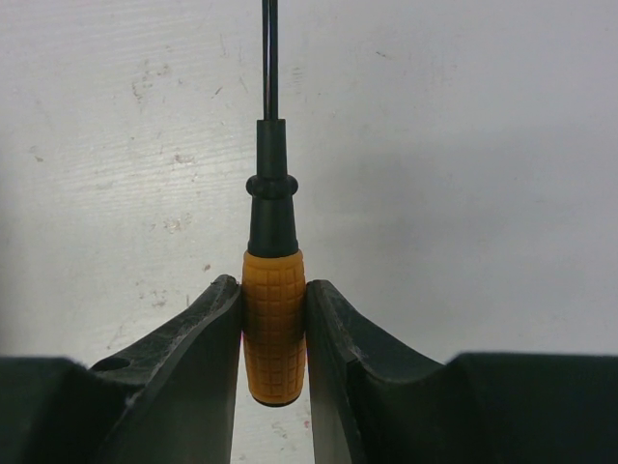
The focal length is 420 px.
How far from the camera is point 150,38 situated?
258mm

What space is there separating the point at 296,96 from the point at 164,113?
0.086 meters

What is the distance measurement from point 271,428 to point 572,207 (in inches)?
9.92

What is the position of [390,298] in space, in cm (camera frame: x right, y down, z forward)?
(5.4, 4.4, 28.7)

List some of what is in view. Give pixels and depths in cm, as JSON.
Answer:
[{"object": "screwdriver", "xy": [272, 222], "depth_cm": 12.9}]

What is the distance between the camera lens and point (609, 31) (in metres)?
0.270

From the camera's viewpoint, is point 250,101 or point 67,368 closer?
point 67,368

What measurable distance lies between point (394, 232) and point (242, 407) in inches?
6.31

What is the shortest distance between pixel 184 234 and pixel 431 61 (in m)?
0.193

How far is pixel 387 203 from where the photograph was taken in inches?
10.96

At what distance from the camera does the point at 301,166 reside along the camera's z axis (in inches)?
10.74

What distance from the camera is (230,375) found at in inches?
4.26

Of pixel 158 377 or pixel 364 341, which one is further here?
pixel 364 341

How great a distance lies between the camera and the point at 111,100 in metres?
0.262

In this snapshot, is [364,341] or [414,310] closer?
[364,341]

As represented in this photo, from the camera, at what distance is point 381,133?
0.272 meters

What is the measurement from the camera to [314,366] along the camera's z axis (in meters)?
0.114

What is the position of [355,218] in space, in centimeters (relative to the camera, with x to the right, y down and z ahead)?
(3.0, -0.9, 27.9)
